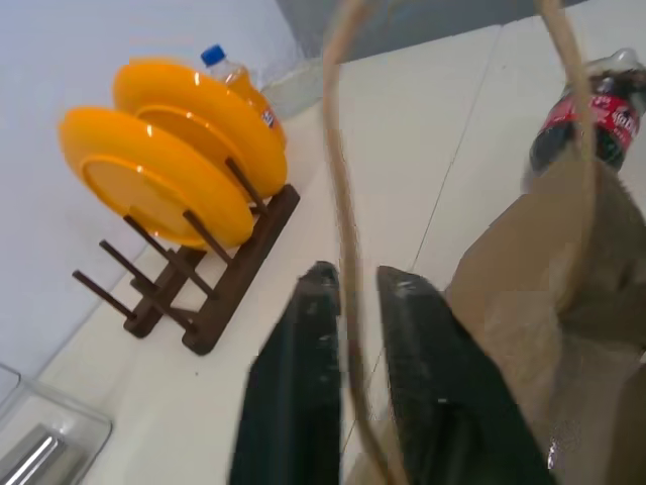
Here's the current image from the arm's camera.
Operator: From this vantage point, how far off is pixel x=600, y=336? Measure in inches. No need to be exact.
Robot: It's about 8in away.
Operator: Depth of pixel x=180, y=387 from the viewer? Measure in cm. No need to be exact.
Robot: Pixel x=180, y=387 sits about 34cm away.
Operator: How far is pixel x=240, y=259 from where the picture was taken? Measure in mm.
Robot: Somewhere near 394mm.
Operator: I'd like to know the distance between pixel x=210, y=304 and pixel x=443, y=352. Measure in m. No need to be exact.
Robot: They're about 0.33m apart.
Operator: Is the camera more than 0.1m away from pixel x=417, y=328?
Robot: No.
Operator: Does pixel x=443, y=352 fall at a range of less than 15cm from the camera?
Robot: Yes.
